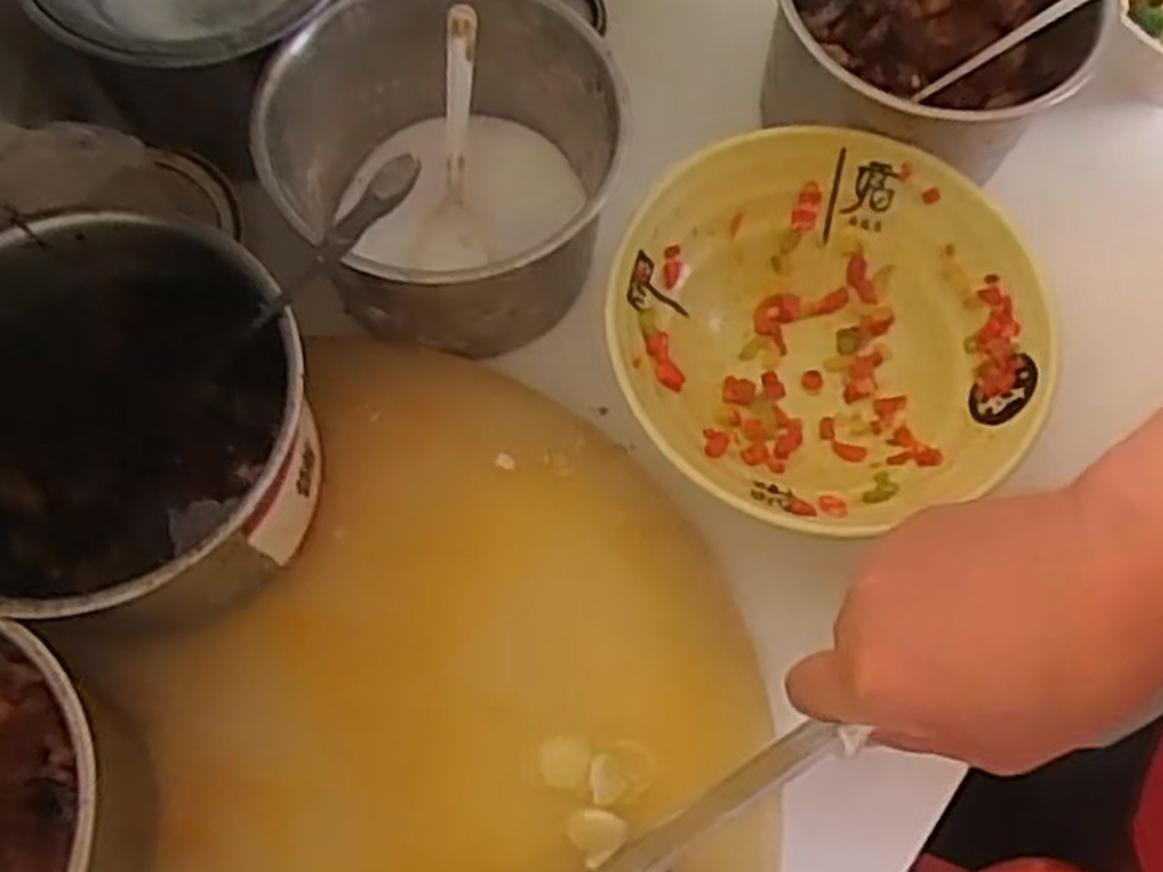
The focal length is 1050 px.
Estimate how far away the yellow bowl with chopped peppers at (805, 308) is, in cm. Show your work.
Edge pixels: (606, 332), (1055, 332)
True size: about 20.7 cm
Size in pixels = 1055 - 606 = 449 px
Distance = focal length * true size / size in pixels = 1050 * 20.7 / 449 = 48.4 cm
